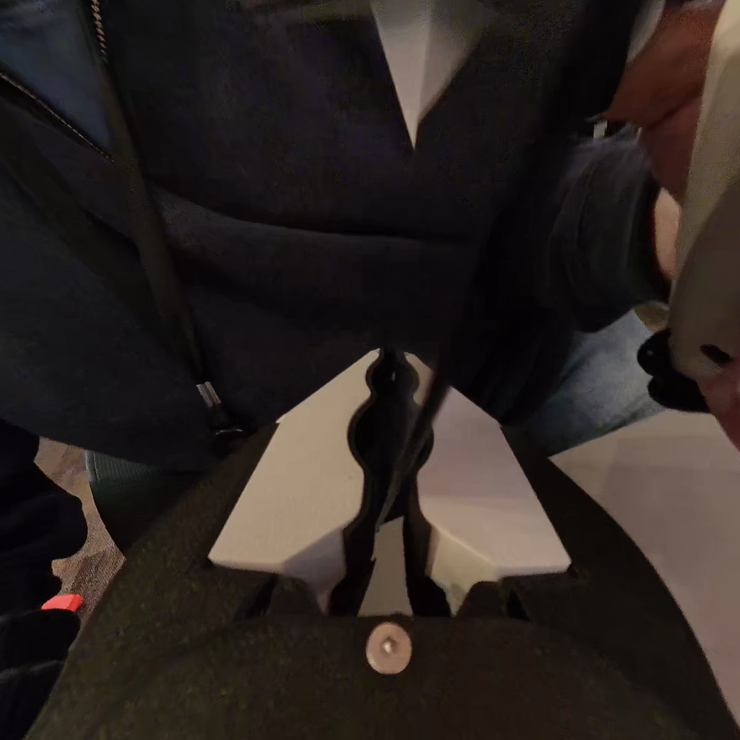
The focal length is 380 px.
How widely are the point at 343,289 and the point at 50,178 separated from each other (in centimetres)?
14.7

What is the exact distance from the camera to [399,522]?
0.266 meters

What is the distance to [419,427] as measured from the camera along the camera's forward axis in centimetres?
9.4

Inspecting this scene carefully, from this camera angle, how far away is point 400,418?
10.5 centimetres

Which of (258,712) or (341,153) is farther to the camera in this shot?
(341,153)

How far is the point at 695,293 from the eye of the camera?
76 millimetres

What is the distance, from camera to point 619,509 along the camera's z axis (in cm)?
22.6

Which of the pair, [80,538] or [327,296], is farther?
[80,538]

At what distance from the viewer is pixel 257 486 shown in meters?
0.077

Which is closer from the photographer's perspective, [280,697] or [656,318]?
[280,697]

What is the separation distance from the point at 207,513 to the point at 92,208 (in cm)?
19.2

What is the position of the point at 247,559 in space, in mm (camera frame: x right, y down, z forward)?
(-21, 33, 63)

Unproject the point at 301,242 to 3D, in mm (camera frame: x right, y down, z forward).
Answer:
(-38, -73, 224)

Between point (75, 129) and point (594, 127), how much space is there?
30.8 centimetres

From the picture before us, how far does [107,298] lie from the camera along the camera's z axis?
0.667 feet

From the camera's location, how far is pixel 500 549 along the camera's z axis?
2.50 inches

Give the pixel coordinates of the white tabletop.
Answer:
[667,548]

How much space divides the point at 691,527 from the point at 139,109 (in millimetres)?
372
